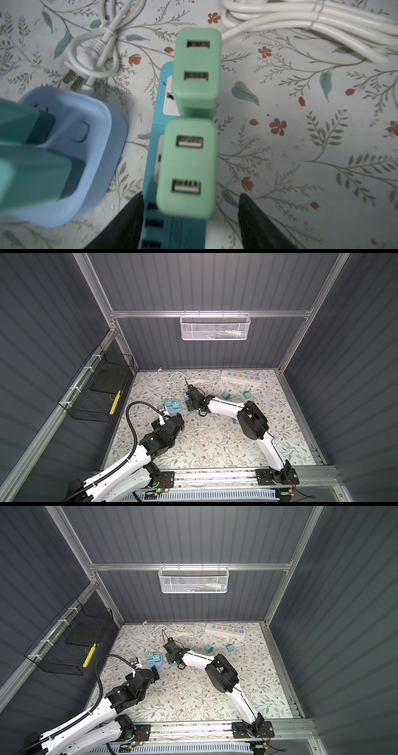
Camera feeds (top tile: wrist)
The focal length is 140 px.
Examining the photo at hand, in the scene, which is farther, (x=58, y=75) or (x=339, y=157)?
(x=58, y=75)

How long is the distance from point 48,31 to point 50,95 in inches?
4.76

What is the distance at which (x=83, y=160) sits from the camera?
0.11 meters

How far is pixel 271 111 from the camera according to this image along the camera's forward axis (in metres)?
0.14

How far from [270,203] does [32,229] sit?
0.718 ft

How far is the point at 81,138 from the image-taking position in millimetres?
115

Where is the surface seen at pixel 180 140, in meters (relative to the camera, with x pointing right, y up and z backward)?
(-0.006, -0.008, -0.066)

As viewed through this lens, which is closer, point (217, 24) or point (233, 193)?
point (233, 193)

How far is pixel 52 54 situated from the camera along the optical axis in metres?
0.17

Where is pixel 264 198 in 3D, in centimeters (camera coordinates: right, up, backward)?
(6.5, -6.4, -12.4)

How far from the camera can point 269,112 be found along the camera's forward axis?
142mm

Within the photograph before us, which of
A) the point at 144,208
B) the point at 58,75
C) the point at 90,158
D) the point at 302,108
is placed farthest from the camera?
the point at 58,75

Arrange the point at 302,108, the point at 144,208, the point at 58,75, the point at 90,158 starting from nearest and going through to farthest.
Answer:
the point at 144,208
the point at 90,158
the point at 302,108
the point at 58,75

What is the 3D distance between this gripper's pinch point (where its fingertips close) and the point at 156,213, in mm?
25

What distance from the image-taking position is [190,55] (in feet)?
0.24

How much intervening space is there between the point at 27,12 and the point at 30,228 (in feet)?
0.84

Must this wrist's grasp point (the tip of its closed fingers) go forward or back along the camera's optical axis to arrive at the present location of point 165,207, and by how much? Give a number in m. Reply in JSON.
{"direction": "back", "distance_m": 0.036}

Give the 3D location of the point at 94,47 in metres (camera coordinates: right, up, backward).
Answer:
(-0.107, 0.076, -0.155)

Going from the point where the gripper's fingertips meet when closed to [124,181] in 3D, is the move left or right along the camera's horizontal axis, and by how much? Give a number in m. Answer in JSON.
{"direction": "left", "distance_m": 0.063}

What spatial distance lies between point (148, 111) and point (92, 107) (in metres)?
0.05

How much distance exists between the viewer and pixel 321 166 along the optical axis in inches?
5.04

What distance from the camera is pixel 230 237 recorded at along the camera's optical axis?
4.68 inches

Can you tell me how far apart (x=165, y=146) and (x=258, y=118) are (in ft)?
0.37

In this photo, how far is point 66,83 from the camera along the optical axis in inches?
6.43

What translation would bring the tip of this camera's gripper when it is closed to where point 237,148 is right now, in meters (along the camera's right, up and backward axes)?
(0.046, 0.025, -0.041)

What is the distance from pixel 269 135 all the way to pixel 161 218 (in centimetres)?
11.6

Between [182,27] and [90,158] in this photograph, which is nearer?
[90,158]
